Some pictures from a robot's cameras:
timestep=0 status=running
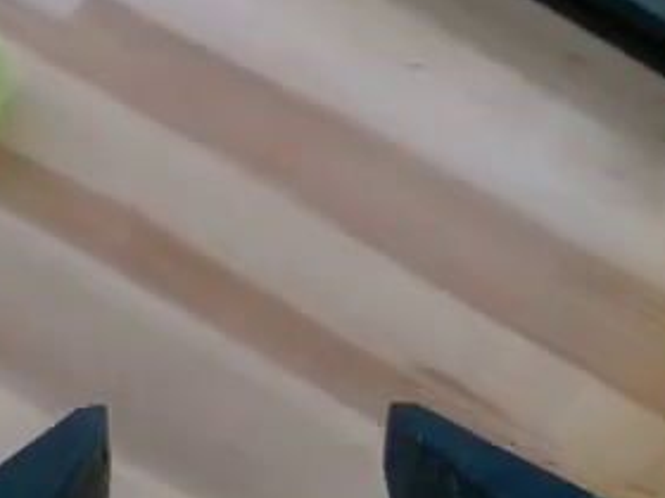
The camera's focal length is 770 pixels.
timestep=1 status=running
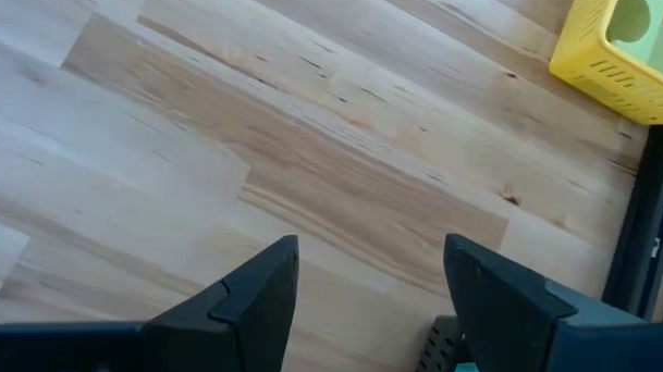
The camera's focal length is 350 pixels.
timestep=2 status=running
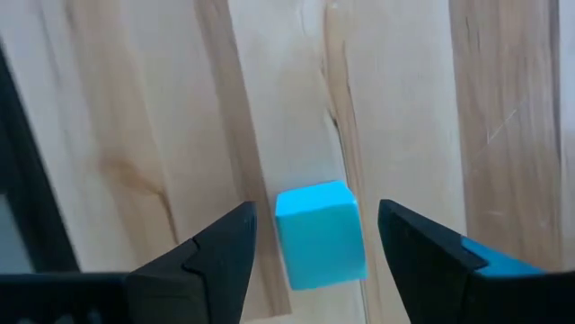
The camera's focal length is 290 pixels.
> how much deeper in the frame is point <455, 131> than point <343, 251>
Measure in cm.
Around 2.7 centimeters
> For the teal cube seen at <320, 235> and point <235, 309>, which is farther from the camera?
The teal cube seen at <320, 235>
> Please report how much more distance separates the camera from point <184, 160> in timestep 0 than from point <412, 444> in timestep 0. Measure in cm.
Around 13.3 centimeters
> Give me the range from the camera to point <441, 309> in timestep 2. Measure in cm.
Around 6.8 centimeters
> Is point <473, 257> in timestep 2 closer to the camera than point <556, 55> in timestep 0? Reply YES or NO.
YES
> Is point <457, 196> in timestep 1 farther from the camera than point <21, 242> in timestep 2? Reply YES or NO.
YES
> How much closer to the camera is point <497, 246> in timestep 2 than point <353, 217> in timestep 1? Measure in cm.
8.2 centimeters
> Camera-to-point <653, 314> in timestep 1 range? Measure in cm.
Around 24.6 centimeters
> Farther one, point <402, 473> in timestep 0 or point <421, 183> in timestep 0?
Point <421, 183> in timestep 0
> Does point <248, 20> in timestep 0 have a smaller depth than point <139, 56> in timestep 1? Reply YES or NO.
NO
